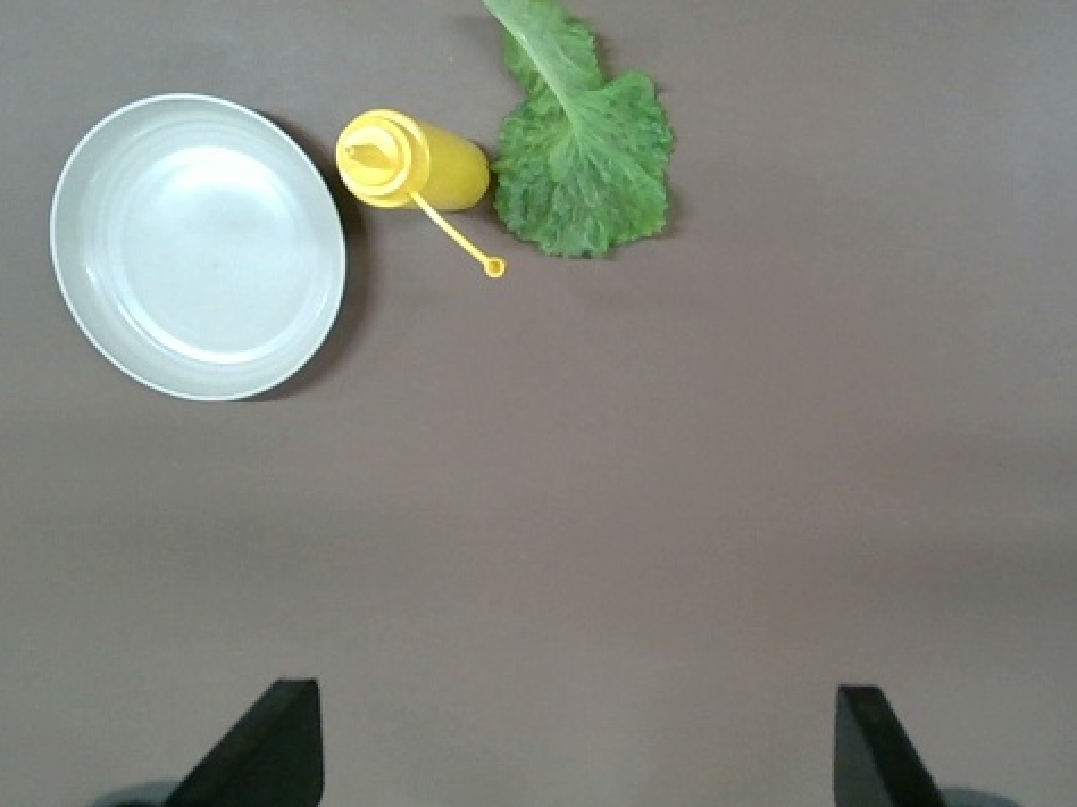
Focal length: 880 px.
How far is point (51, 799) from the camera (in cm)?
68.8
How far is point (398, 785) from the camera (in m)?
0.667
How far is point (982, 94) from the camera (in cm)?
54.4
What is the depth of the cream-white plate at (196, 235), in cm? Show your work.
Real size ≈ 19.7 cm
Edges: (197, 96), (197, 398)
Size in pixels = 398 - 96 = 302 px
Depth = focal length × real size / size in pixels = 880 × 19.7 / 302 = 57.4 cm
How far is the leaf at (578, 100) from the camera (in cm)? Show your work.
Real size ≈ 14.5 cm
Edges: (572, 17), (590, 255)
Size in pixels = √((590 - 572)² + (255 - 17)²) = 239 px
Depth = focal length × real size / size in pixels = 880 × 14.5 / 239 = 53.4 cm
